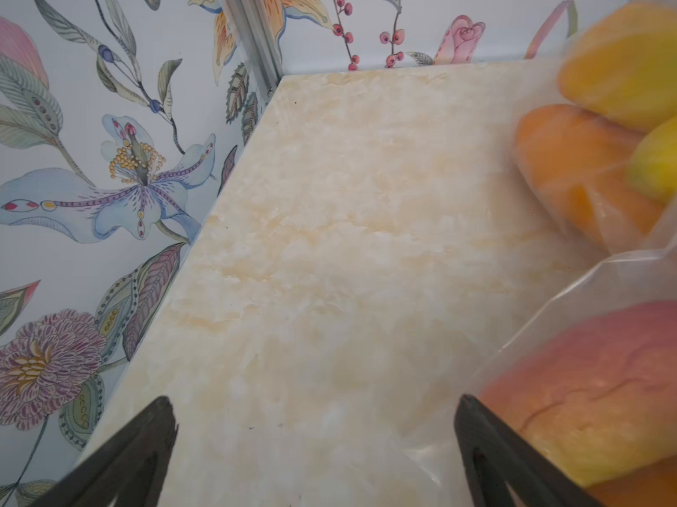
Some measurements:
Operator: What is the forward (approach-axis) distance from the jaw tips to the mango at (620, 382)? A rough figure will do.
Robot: 2 cm ahead.
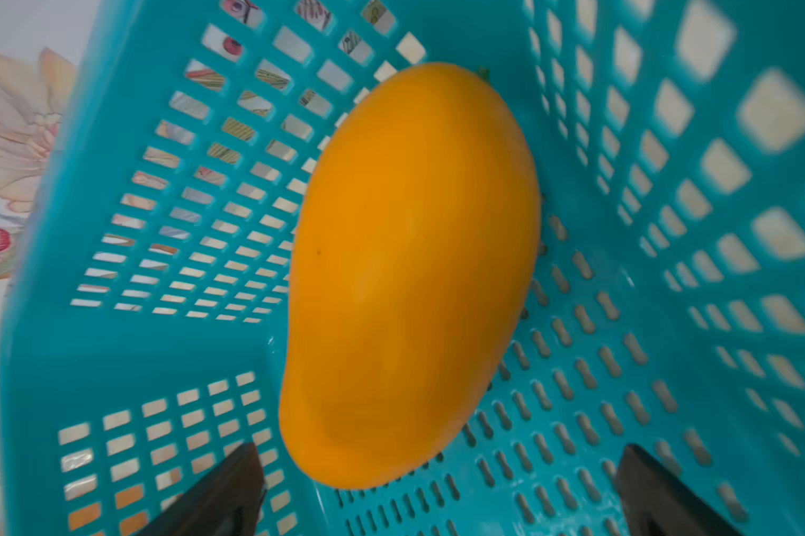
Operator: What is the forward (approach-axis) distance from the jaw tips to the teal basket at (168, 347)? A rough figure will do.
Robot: 8 cm ahead.
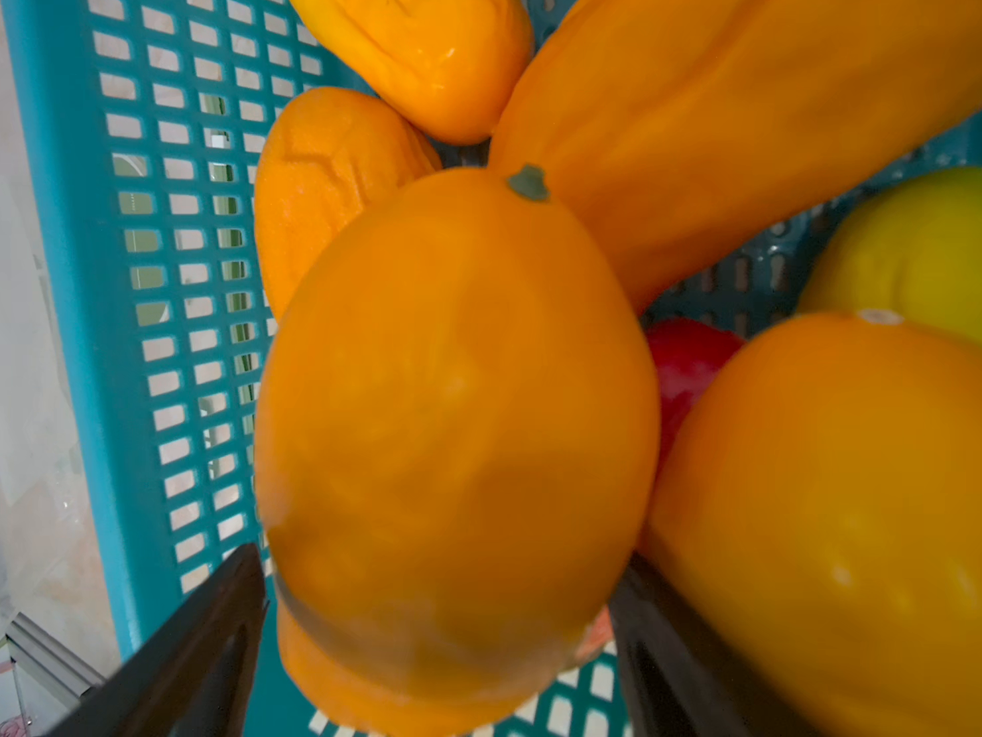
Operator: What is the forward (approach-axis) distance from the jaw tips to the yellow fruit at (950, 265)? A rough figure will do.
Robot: 2 cm ahead.
